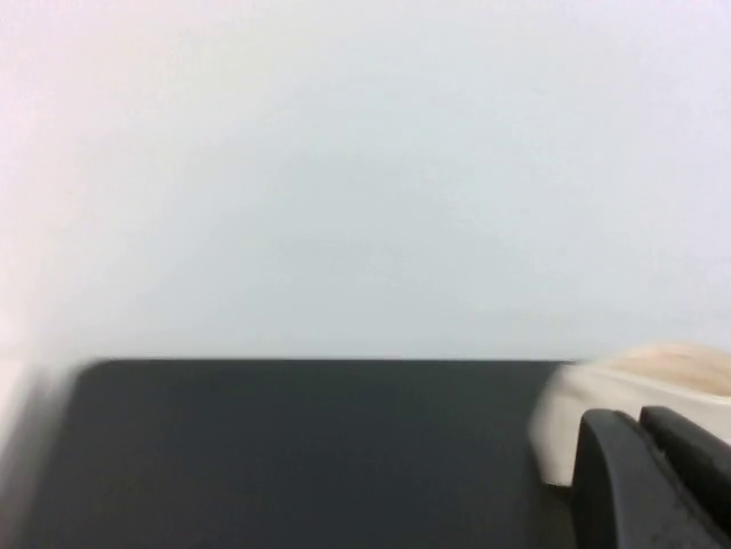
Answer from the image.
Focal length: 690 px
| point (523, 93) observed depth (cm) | 50.8 |
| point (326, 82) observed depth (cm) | 48.6 |
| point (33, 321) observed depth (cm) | 57.0 |
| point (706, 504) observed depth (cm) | 8.8 |
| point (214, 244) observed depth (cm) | 54.5 |
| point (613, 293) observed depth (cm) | 61.8 |
